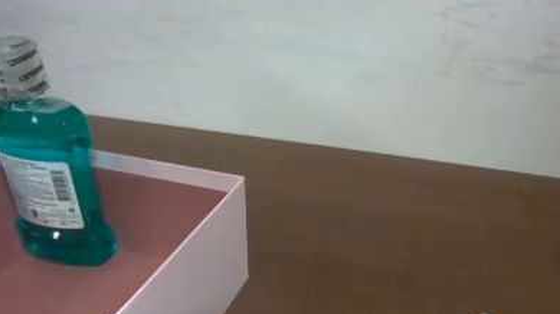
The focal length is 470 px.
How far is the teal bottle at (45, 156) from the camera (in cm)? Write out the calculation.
Real size ≈ 17.3 cm
Endpoints: (3, 38), (84, 264)
Size in pixels = √((84 − 3)² + (264 − 38)²) = 240 px
Distance from the camera = focal length × real size ÷ size in pixels = 470 × 17.3 ÷ 240 = 33.9 cm
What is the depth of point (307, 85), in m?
0.605
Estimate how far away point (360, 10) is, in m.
0.552
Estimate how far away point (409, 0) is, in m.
0.538
